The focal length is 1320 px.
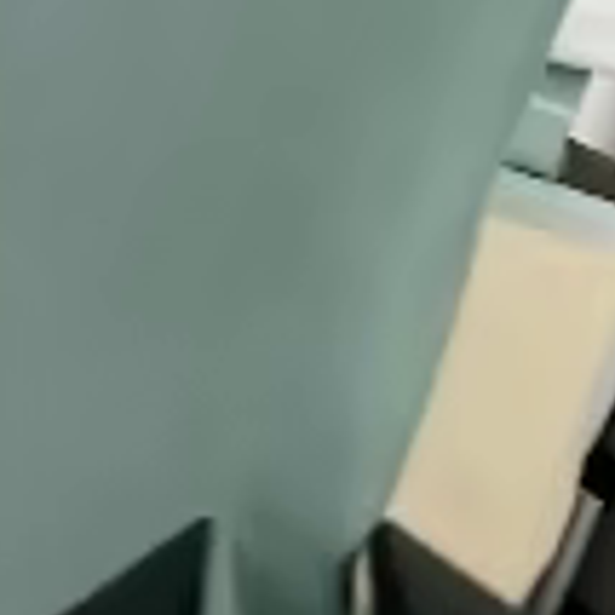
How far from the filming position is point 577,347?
49.4 centimetres

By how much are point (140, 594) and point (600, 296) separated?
1.172ft

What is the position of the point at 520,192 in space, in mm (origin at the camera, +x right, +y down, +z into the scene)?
(78, -42, 487)

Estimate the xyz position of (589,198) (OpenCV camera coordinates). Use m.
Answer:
(0.106, -0.041, 0.499)

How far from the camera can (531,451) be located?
49.4 cm

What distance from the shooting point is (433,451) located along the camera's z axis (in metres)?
0.488

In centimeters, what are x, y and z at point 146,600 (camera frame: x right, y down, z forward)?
(-2.0, 3.6, 16.1)

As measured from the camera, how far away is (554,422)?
0.494m

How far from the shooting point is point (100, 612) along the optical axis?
156 mm

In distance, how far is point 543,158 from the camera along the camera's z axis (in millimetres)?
490

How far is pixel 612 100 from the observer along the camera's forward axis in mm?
489

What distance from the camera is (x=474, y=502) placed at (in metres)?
0.492

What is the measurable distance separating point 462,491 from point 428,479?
0.014 m

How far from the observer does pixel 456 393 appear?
48.7 centimetres
